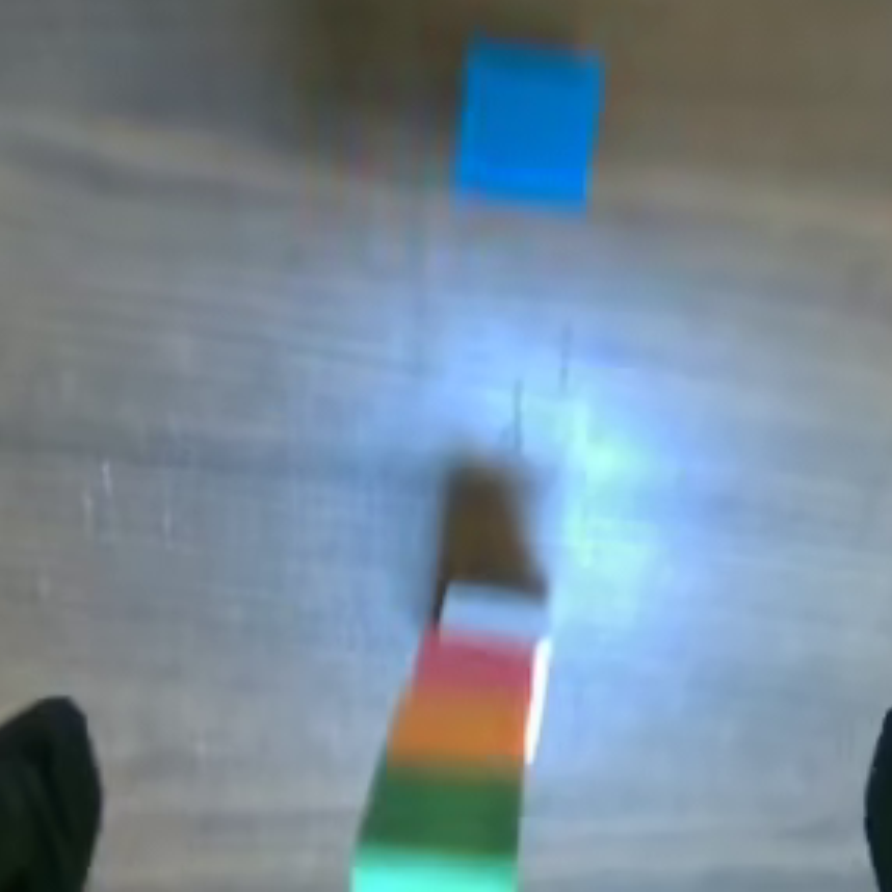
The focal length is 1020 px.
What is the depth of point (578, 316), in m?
0.233
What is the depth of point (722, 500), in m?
0.244
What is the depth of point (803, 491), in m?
0.241
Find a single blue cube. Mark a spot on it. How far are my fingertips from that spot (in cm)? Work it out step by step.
Where the fingertips would meet: pixel (485, 755), depth ≈ 9.9 cm
Single blue cube: pixel (525, 123), depth ≈ 19.9 cm
Forward = object depth - fingertip depth = 19.9 - 9.9 = 10.0 cm
Right of the fingertips ≈ 0.8 cm
Down from the fingertips ≈ -9.3 cm
Distance = sqrt(forward^2 + right^2 + down^2) = sqrt(10.0^2 + 0.8^2 + (-9.3)^2) = 13.7 cm
